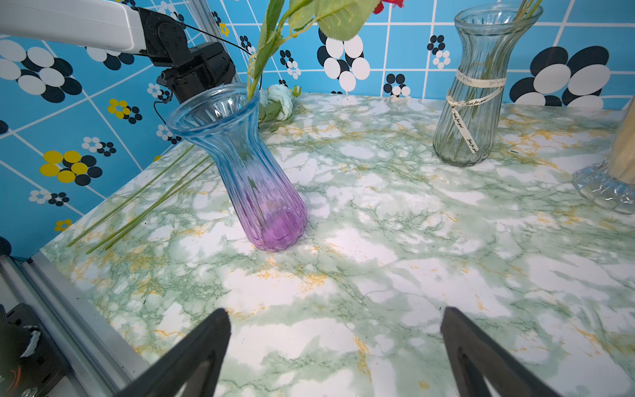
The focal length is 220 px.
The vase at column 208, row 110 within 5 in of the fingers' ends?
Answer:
nope
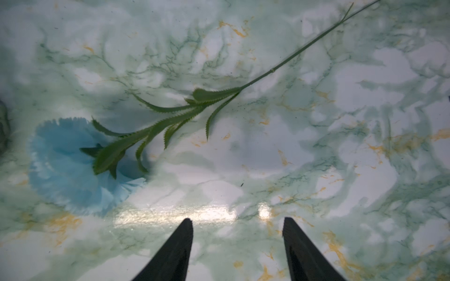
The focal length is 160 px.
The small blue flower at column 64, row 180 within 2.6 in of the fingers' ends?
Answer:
nope
